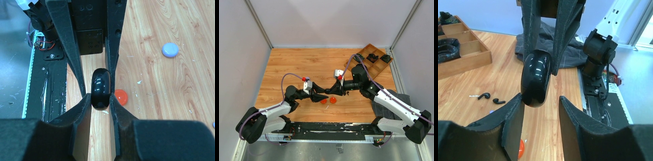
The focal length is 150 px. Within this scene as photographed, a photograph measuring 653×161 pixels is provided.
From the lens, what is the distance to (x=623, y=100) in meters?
0.458

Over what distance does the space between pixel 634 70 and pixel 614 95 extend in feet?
0.655

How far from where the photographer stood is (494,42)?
0.623 metres

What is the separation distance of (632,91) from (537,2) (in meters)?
0.470

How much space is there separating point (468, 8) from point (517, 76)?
49.0cm

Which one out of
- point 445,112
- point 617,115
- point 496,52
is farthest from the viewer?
point 496,52

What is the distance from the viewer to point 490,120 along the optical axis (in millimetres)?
82

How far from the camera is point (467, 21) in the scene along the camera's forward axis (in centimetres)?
74.5

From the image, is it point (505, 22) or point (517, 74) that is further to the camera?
point (505, 22)

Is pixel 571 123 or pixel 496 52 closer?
pixel 571 123

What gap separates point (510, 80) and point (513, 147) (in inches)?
14.70

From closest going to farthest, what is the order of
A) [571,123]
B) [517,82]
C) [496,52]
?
[571,123]
[517,82]
[496,52]

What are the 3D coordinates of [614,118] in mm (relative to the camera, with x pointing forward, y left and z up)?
(400, -181, -99)

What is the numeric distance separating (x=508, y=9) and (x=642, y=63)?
2.089ft

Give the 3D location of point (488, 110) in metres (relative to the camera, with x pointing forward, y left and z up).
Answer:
(0.373, 0.141, -0.075)

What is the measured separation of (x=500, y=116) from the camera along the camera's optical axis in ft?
0.288

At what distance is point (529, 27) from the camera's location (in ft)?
0.416

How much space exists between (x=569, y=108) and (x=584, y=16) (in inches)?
27.49

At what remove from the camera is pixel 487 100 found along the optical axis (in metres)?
0.393

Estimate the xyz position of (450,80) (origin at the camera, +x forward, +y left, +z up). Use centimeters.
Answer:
(43.1, 27.5, 0.1)

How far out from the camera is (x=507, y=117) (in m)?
0.089

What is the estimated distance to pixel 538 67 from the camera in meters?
0.110

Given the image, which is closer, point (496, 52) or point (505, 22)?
point (496, 52)
